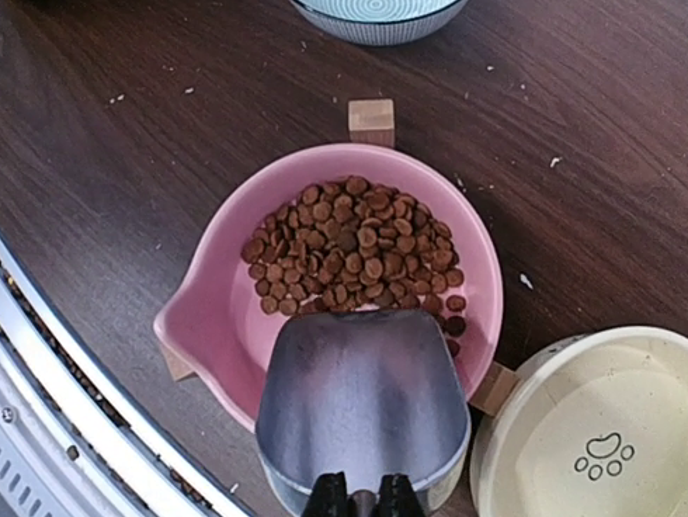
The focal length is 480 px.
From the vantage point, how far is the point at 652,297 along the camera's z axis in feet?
0.723

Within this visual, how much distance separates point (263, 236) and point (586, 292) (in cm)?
16.4

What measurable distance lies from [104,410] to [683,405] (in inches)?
11.85

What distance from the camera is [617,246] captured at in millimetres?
228

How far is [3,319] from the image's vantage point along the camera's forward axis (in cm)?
25.6

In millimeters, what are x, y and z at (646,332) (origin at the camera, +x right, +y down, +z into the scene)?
(126, 32, 170)

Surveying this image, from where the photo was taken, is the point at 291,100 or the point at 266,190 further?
the point at 291,100

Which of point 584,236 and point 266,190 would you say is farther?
point 584,236

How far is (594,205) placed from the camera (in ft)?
0.764

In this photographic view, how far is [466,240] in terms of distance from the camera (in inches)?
7.58

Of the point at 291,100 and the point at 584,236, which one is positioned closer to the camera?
the point at 584,236

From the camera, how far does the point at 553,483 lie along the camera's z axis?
186 millimetres

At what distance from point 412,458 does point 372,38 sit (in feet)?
0.637

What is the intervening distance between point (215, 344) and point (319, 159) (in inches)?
3.53

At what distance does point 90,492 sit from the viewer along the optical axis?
0.230 m

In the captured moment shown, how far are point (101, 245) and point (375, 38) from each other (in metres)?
0.192

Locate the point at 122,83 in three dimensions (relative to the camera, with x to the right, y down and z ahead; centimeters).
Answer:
(-14.7, -11.4, 27.8)

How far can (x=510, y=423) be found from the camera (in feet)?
0.557

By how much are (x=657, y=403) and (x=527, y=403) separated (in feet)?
0.231

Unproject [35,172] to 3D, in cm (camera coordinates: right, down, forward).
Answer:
(-20.9, -5.6, 27.3)

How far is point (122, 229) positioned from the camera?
258 millimetres
